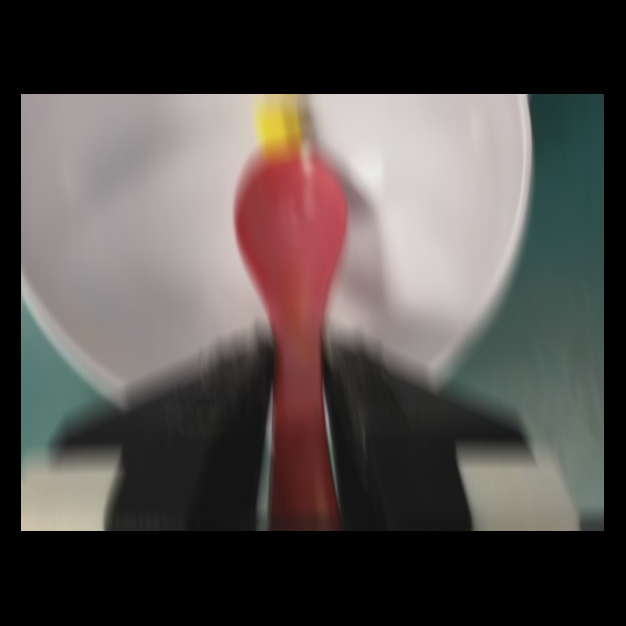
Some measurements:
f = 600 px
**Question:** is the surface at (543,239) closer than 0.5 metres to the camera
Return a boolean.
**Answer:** true

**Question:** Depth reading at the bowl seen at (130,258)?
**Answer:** 0.21 metres

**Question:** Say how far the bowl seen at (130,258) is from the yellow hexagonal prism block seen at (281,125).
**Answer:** 0.07 metres

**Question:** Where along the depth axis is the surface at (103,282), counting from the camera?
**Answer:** 0.20 metres

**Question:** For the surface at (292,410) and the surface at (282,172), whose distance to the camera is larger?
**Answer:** the surface at (282,172)

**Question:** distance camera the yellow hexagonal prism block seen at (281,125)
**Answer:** 0.20 metres

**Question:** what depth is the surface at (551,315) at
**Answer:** 0.22 metres

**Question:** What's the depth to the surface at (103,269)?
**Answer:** 0.20 metres

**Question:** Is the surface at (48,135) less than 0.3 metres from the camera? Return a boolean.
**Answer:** true

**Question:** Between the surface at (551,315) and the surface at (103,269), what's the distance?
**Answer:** 0.16 metres

